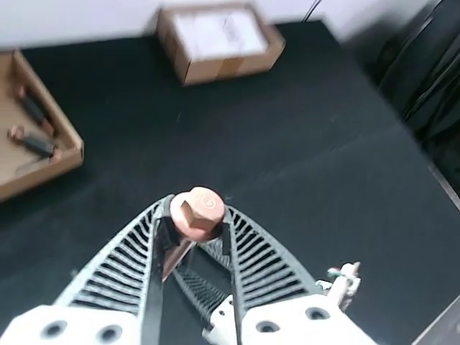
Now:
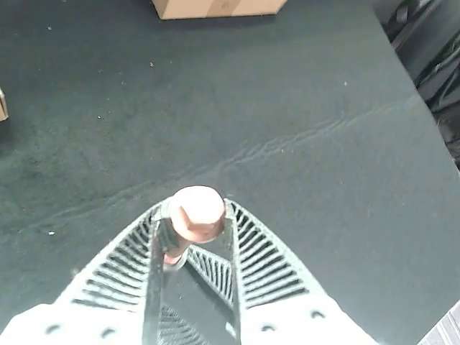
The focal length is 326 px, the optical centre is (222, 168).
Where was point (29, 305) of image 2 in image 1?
hidden
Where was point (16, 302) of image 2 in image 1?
hidden
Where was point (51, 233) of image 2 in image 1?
hidden
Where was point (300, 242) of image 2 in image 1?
hidden
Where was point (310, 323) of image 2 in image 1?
on the gripper
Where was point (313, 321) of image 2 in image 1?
on the gripper
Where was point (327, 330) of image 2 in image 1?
on the gripper
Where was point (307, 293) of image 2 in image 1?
on the gripper
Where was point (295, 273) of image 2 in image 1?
on the gripper
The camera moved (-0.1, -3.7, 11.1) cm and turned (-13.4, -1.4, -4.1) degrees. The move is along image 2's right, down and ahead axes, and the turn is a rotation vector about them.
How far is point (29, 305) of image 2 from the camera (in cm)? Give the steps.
Same point in image 1: hidden, so can't triangulate
Estimated depth ≈ 24.6 cm
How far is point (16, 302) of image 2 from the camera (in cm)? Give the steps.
Same point in image 1: hidden, so can't triangulate
Estimated depth ≈ 24.3 cm
